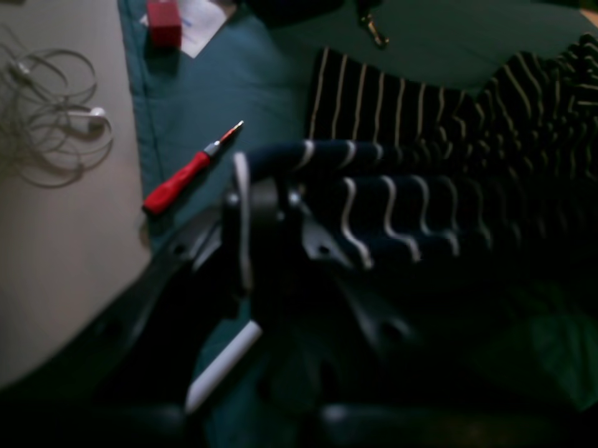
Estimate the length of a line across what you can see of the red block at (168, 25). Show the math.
Actual size ≈ 3.4 cm
Endpoints: (147, 25), (181, 25)
Apparent size = 181 − 147 = 34 px
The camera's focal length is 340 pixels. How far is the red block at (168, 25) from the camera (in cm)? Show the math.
Depth = focal length × actual size / apparent size = 340 × 3.4 / 34 = 34.0 cm
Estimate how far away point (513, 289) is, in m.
0.382
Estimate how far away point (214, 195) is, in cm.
33.6
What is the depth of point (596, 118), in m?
0.481
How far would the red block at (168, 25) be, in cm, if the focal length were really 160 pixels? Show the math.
Depth = focal length × actual size / apparent size = 160 × 3.4 / 34 = 16.0 cm
